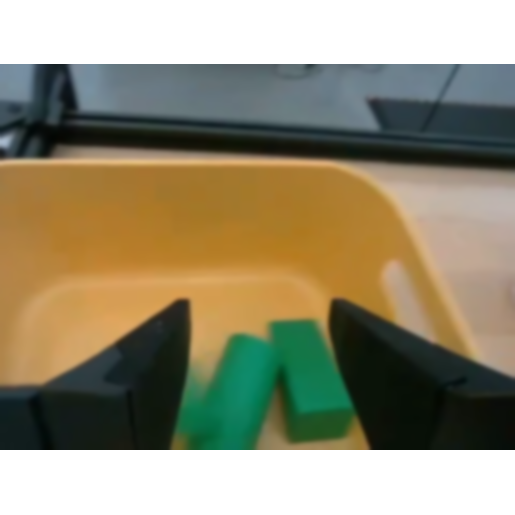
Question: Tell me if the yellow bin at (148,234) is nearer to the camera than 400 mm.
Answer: yes

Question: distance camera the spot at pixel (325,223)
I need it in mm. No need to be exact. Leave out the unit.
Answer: 200

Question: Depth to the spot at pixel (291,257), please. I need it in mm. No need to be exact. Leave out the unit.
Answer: 221

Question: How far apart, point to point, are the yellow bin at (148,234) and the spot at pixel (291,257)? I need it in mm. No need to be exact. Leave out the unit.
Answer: 88

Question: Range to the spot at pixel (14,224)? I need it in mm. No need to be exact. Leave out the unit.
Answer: 166

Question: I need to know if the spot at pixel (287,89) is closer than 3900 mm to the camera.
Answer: yes

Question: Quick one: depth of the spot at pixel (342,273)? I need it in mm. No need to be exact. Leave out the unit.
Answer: 208

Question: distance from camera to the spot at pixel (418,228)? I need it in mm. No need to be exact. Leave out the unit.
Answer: 278

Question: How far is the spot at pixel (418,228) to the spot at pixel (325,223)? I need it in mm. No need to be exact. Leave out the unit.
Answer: 115

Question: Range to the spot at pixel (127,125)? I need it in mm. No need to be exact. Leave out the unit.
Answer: 268

